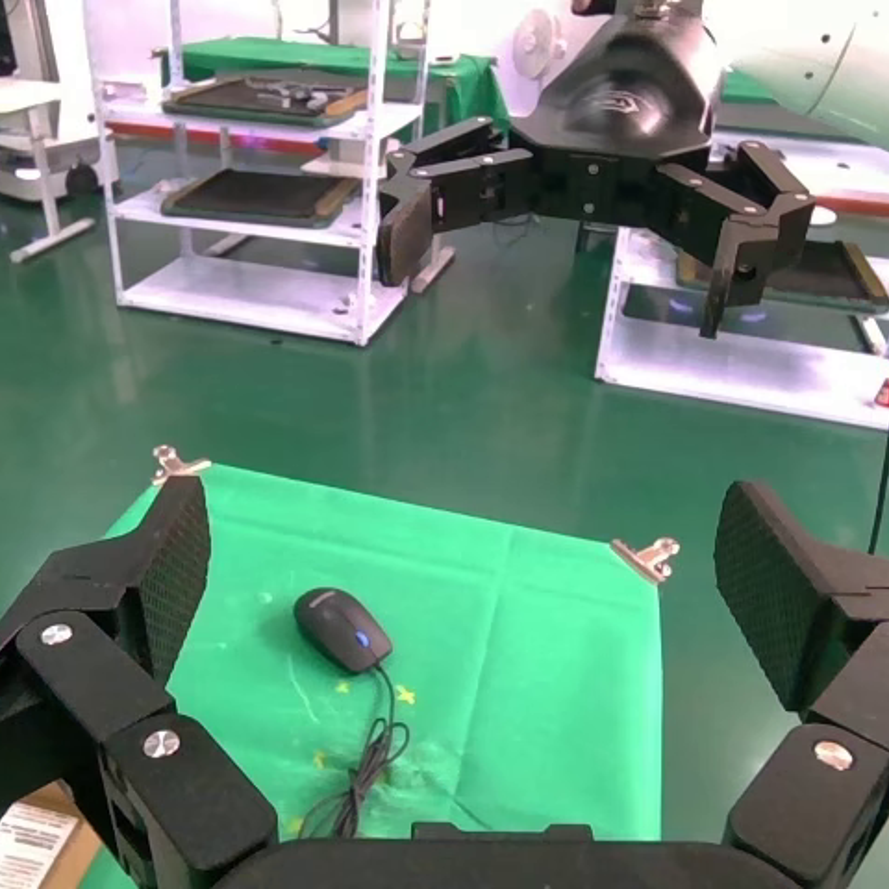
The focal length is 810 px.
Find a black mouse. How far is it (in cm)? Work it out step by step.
Position in the image: (338, 625)
Edges: (320, 650), (363, 606)
Size in the image = √((363 − 320)² + (650 − 606)²) = 62 px
Real size ≈ 5.6 cm
Distance from the camera = focal length × real size / size in the image = 810 × 5.6 / 62 = 73.2 cm
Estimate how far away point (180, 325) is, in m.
3.08
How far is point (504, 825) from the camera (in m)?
0.61
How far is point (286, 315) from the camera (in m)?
3.13
